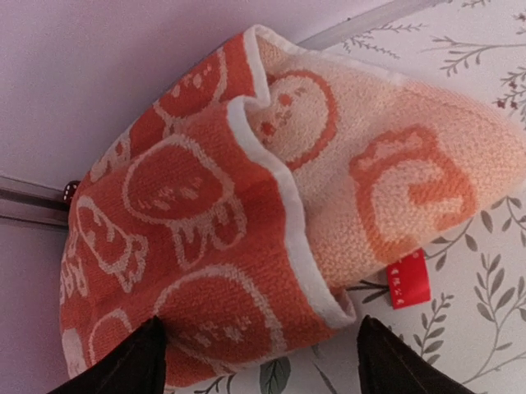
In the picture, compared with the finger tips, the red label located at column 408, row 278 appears higher.
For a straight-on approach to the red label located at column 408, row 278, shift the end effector 5 cm to the right and 2 cm up.
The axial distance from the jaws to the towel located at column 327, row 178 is 3 cm.
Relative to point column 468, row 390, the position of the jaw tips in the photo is higher.
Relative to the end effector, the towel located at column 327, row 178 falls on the right.
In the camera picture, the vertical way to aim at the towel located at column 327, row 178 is up.
